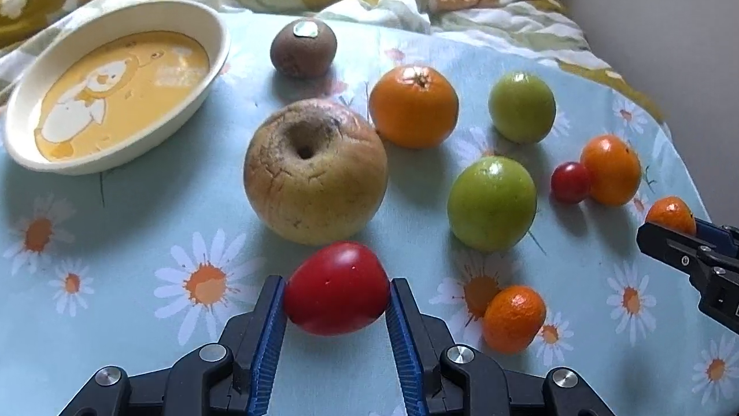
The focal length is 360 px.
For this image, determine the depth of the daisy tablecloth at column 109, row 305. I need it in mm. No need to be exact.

163

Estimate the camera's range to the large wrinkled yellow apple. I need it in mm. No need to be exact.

151

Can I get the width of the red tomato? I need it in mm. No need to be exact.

34

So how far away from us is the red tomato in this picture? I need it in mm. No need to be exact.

105

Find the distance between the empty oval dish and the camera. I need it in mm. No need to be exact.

244

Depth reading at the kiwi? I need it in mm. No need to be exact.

244

